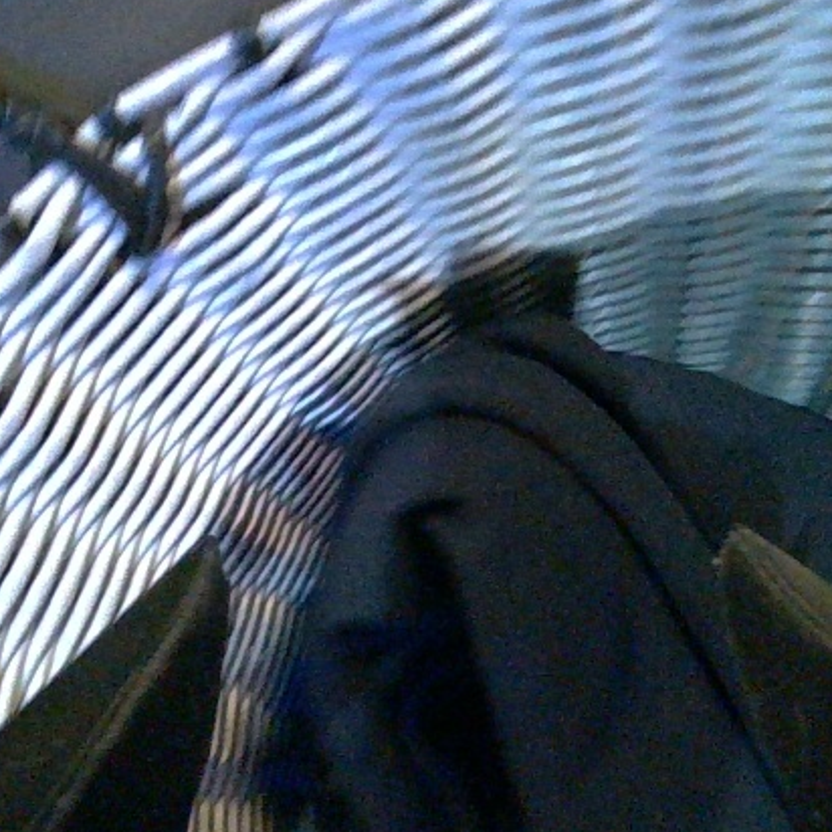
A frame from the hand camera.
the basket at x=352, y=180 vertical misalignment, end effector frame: 6 millimetres up
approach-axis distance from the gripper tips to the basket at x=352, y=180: 136 millimetres
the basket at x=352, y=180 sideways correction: 19 millimetres to the left
